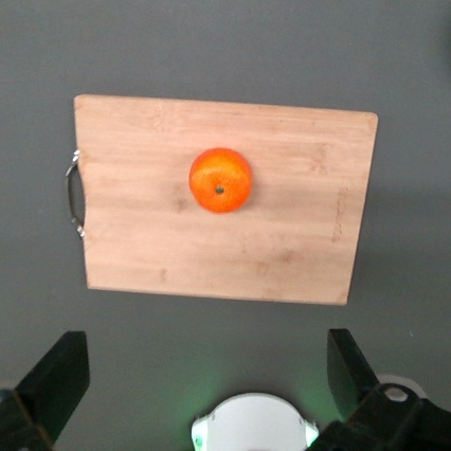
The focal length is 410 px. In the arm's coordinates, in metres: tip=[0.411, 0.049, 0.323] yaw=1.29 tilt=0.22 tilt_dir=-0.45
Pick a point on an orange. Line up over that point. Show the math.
Orange: at (221, 178)
Going straight down, the gripper lands at: (233, 184)
Error right in the image ≈ -0.012 m
Error up in the image ≈ 0.007 m
Image right, in the arm's axes = (cos(yaw), sin(yaw)) = (cos(1.29), sin(1.29)) = (0.277, 0.961)
Image up, in the arm's axes = (-sin(yaw), cos(yaw)) = (-0.961, 0.277)
Move = error right × image right + error up × image up = -0.012 × (0.277, 0.961) + 0.007 × (-0.961, 0.277) = (-0.010, -0.010) m
Target = tip + move = (0.411, 0.049) + (-0.010, -0.010) = (0.401, 0.039) m
Length of the move = √((-0.010)² + (-0.010)²) = 0.014 m
Lined up already (within 0.02 m)? 0.014 < 0.02, so yes
